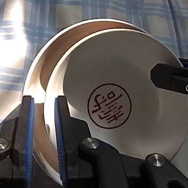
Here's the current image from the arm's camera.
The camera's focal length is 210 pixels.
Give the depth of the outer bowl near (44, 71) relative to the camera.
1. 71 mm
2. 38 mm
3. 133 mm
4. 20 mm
3. 133 mm

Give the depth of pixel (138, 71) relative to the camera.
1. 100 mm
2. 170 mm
2. 170 mm

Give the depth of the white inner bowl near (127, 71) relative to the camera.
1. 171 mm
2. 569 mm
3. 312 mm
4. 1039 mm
1. 171 mm

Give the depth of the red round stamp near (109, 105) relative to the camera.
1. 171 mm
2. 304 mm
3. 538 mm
1. 171 mm

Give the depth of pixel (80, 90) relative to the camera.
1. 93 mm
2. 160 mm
2. 160 mm

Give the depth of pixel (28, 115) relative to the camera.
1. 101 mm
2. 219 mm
1. 101 mm

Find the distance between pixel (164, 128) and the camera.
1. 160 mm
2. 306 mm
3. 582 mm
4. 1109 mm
1. 160 mm

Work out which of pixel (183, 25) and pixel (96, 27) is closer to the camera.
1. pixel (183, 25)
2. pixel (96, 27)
2. pixel (96, 27)

